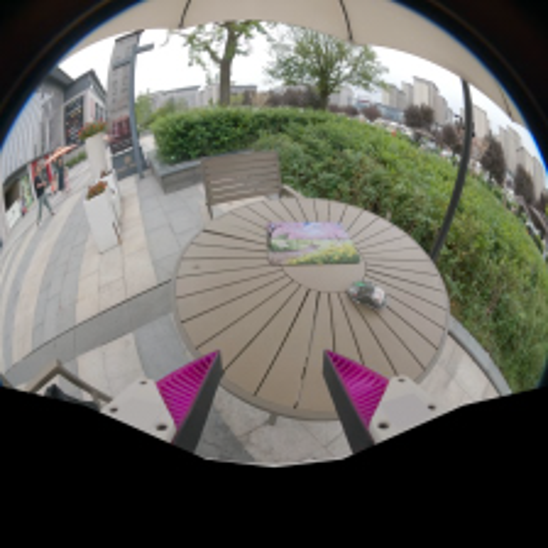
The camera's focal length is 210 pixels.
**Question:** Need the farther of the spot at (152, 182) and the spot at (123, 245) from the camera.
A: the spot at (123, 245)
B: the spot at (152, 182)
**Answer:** B

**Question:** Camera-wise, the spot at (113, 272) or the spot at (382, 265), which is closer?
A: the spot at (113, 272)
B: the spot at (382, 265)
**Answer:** B

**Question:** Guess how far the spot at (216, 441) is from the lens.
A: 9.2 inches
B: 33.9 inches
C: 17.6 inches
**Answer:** B

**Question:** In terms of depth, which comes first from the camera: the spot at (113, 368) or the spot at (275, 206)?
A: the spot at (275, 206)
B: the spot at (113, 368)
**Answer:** A

